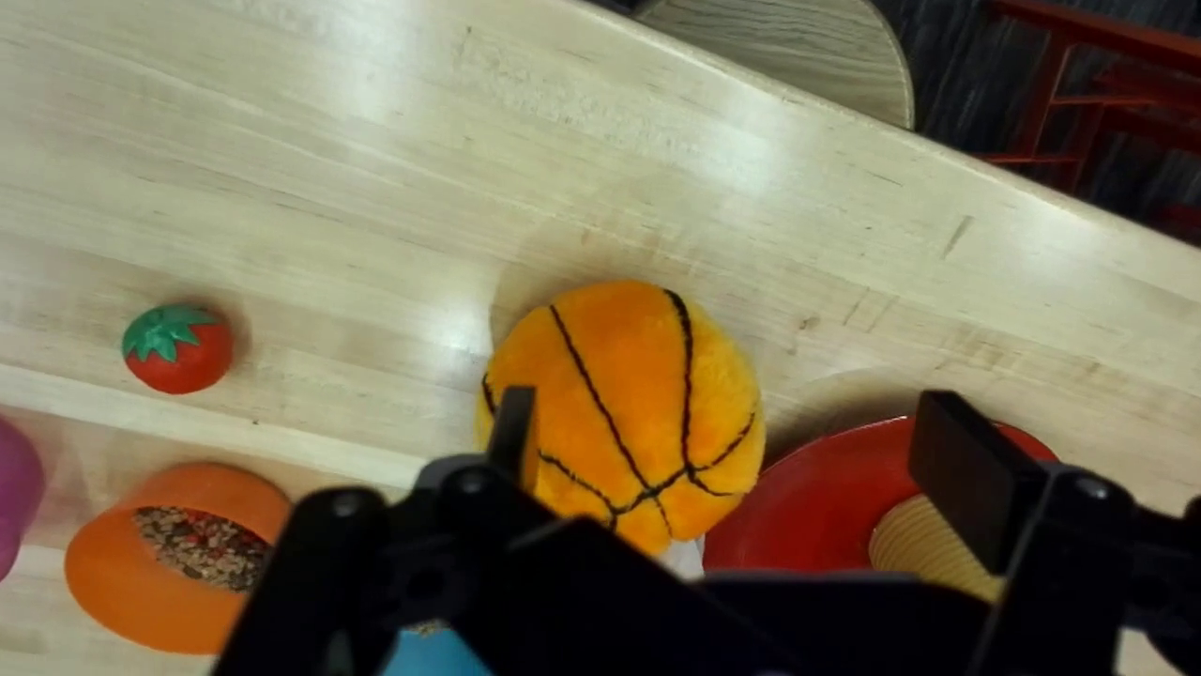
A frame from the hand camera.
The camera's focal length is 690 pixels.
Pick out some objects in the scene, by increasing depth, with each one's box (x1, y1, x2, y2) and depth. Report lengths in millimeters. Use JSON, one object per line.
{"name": "orange plush basketball", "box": [478, 281, 765, 554], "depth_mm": 291}
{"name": "red plastic tomato", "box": [122, 304, 234, 394], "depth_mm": 317}
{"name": "orange cup", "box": [65, 463, 291, 654], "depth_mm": 401}
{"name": "tan ridged object", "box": [869, 496, 1003, 602], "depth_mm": 424}
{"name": "red plate", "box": [704, 417, 1057, 571], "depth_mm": 440}
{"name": "round wooden stool", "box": [634, 0, 915, 129], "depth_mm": 610}
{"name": "red metal chair", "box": [981, 0, 1201, 192], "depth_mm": 1314}

